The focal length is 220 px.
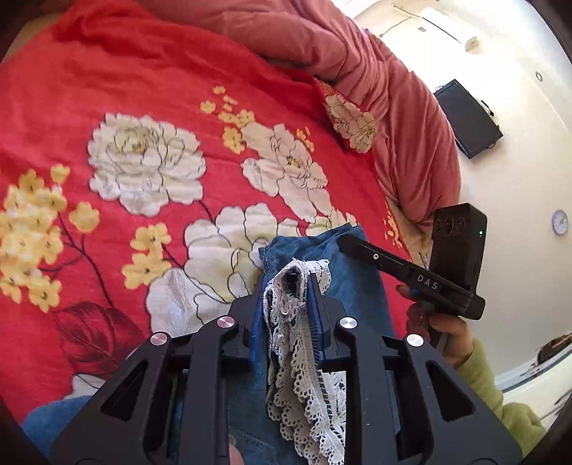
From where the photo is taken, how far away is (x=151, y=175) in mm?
145

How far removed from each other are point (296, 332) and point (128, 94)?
0.256m

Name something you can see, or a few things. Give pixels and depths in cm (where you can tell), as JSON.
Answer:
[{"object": "dark screen", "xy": [468, 118]}, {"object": "red floral bedspread", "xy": [143, 107], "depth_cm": 16.1}, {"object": "pants", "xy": [354, 265], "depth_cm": 20.4}, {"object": "bunched pink-red quilt", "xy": [375, 82], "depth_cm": 45.3}]

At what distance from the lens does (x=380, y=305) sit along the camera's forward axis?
19.3cm

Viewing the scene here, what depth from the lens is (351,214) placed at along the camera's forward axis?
35.6cm

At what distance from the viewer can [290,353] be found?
3.74 inches

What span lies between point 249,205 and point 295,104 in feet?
0.986

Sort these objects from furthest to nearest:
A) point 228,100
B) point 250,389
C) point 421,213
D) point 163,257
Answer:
point 421,213
point 228,100
point 163,257
point 250,389

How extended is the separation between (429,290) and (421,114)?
56.5 centimetres

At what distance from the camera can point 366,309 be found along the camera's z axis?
18.9 cm

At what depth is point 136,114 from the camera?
0.498ft

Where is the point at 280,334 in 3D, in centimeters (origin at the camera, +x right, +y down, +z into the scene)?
(-0.2, 5.1, 9.7)

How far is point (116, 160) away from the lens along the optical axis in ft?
0.412

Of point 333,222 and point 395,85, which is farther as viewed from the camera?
point 395,85

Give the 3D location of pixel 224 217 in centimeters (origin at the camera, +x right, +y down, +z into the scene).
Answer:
(-5.1, -0.9, 17.8)

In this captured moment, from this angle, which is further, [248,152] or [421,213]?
[421,213]

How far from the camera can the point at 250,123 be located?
26.9 centimetres

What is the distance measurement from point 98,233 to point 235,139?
0.596ft
